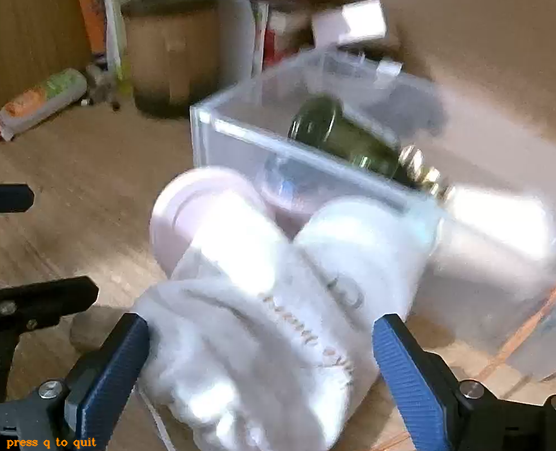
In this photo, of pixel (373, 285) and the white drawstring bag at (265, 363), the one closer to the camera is the white drawstring bag at (265, 363).
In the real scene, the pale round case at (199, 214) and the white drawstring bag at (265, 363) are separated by 0.07 m, point to point.
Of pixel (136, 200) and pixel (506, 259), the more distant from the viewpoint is pixel (136, 200).
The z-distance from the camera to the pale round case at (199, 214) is 0.15 m.
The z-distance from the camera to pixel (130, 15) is 0.24 m.
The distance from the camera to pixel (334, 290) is 0.14 m.
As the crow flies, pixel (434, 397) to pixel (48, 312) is 0.13 m.
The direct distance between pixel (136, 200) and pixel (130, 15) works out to 0.16 m.
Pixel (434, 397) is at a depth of 0.07 m.
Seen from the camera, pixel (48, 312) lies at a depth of 0.11 m.
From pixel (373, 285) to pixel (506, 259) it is 0.06 m.
